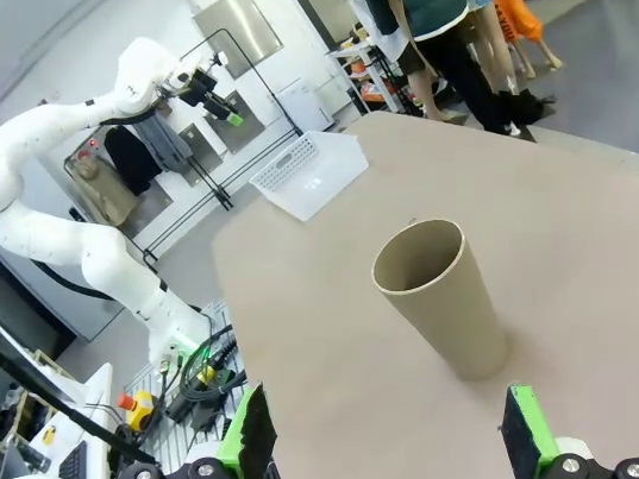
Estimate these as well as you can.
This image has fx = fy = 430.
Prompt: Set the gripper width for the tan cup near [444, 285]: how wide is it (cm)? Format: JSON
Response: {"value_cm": 7.0}

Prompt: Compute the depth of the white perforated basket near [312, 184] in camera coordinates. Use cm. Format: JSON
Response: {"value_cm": 90.8}

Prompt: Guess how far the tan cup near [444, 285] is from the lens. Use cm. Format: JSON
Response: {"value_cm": 33.1}

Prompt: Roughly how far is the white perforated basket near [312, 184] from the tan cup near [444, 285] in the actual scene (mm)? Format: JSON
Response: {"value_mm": 639}

